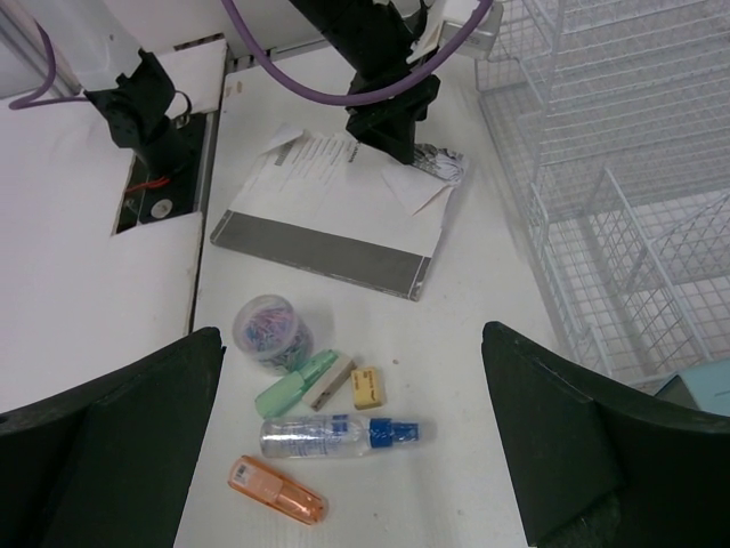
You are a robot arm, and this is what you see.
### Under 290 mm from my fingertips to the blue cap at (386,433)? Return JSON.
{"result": true}

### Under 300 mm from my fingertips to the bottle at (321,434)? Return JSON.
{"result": true}

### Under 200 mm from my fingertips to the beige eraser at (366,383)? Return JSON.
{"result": false}

